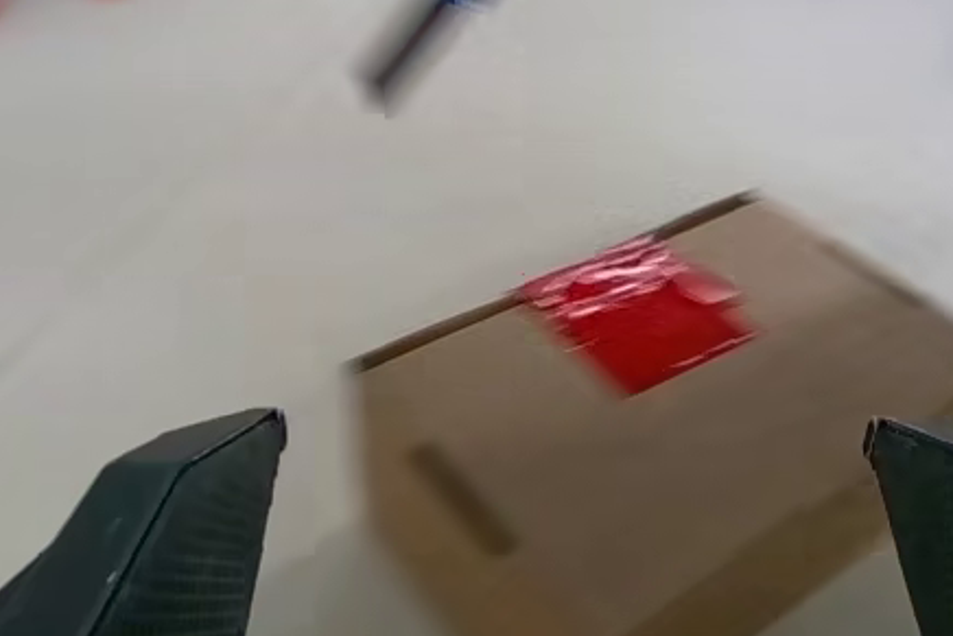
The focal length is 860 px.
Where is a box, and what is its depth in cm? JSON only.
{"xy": [599, 534], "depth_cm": 15.7}
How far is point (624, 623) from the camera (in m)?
0.146
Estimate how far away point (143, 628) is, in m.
0.064
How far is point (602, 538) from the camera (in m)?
0.156
